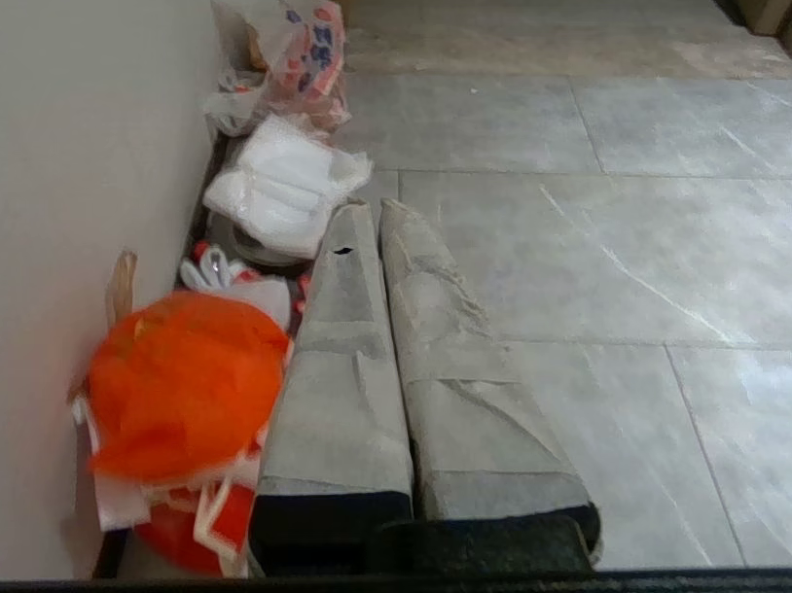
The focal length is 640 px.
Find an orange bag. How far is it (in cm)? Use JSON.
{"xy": [187, 366], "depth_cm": 61.5}
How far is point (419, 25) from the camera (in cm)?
170.5
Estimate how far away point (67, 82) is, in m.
0.639
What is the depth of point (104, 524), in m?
0.616
